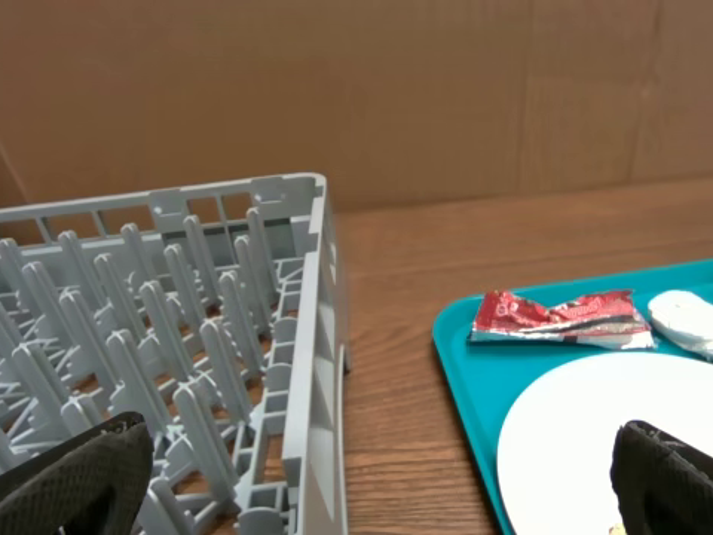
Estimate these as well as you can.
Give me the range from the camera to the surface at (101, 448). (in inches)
3.2 inches
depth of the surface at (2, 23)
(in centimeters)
54.7 centimeters
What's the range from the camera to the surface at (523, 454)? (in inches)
10.0 inches
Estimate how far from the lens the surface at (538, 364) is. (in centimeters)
33.6 centimeters
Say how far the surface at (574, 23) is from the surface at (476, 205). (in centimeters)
22.5 centimeters
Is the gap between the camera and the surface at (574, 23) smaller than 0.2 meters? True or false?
false
